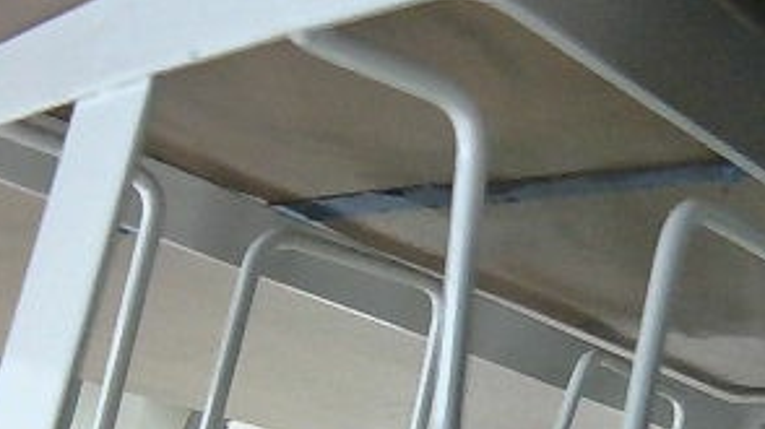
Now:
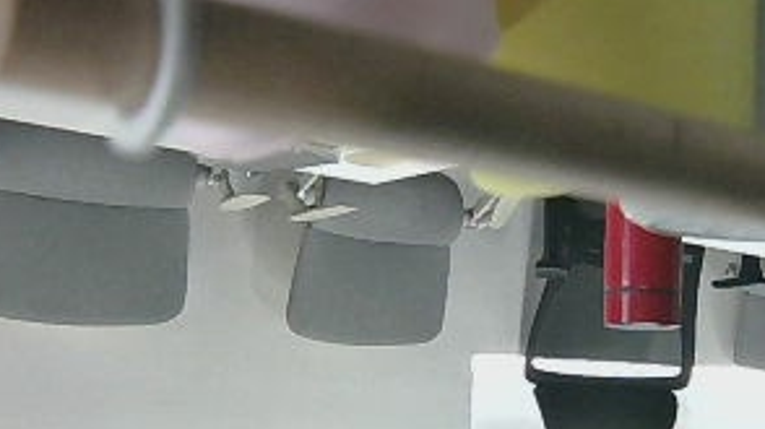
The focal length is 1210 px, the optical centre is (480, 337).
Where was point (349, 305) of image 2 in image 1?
out of view
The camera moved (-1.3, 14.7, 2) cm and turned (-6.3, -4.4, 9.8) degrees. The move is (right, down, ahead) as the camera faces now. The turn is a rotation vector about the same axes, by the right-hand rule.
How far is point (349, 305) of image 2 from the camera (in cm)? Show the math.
Match in image 1: out of view, so can't triangulate
Depth ≈ 277.9 cm
